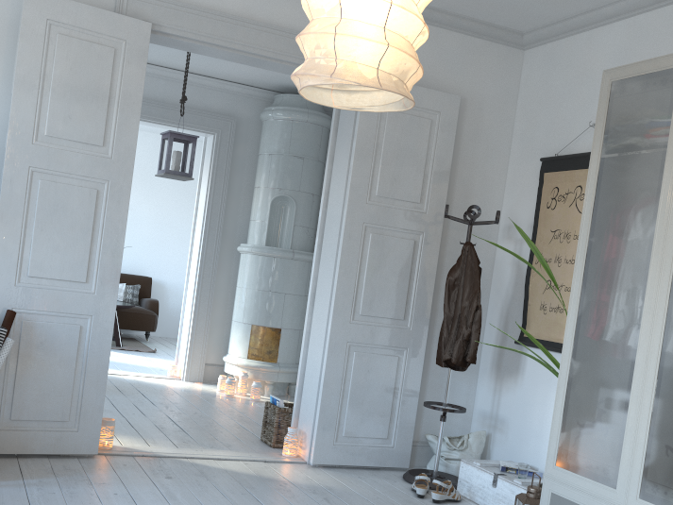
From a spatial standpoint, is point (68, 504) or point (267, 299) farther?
point (267, 299)

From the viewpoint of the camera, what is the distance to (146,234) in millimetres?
11543

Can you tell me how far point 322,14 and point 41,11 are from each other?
256 cm

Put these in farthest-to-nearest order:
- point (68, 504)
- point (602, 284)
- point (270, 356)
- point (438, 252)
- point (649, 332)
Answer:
point (270, 356)
point (602, 284)
point (438, 252)
point (68, 504)
point (649, 332)

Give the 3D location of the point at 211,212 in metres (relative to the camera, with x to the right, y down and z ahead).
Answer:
(-1.16, -0.37, 7.78)

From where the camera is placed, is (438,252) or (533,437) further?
(438,252)

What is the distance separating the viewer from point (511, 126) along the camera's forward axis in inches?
218

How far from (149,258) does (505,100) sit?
23.5 feet

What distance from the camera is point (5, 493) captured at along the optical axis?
11.6ft

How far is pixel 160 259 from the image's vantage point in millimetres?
11632

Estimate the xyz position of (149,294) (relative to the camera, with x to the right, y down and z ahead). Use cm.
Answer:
(-256, 57, 1131)

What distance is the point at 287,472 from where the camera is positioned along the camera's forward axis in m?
4.71

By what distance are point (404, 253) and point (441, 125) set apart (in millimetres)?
817

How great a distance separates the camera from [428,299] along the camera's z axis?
205 inches

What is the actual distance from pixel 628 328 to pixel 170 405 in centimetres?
335

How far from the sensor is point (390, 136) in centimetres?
508

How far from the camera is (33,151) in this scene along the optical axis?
4.14 metres

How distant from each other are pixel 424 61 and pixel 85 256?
2.39m

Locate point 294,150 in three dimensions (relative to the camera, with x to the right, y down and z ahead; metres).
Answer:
(-0.38, -0.91, 7.56)

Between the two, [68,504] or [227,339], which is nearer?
[68,504]

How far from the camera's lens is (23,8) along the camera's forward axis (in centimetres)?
409

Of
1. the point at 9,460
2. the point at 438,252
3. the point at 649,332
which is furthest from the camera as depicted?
the point at 438,252

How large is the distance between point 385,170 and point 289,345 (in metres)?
2.88
